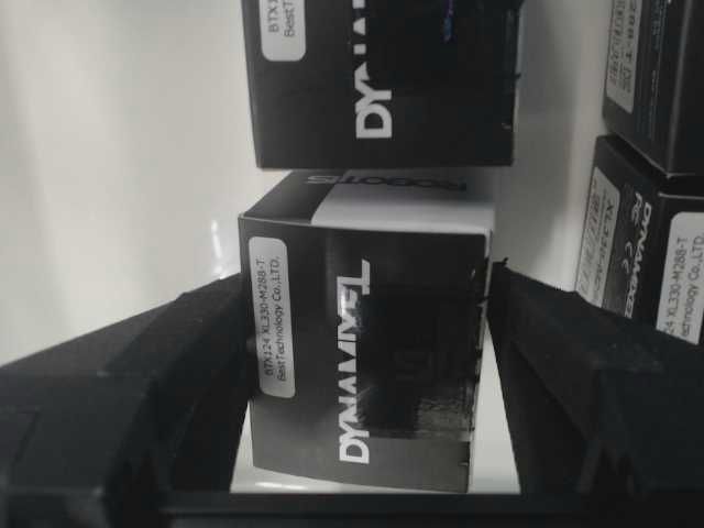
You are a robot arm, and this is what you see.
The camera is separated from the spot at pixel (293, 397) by 5.7 in.
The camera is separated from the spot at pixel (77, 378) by 3.4 in.
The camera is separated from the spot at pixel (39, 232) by 7.8 in.
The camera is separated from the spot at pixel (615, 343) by 3.9 in.
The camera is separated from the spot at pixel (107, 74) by 7.0 in.
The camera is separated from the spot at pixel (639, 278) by 5.0 in.
